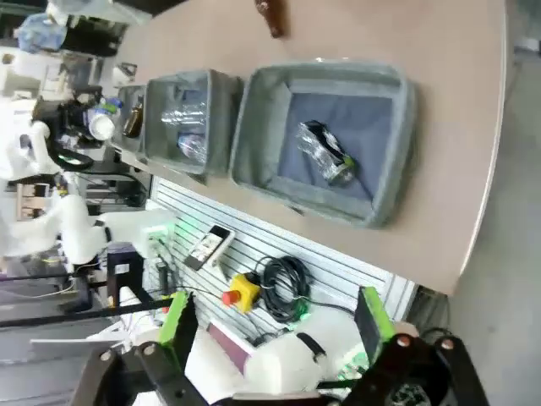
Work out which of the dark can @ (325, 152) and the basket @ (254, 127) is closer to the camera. The dark can
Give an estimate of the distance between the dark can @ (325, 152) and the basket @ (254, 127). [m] About 0.163 meters
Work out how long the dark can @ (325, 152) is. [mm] About 121 millimeters
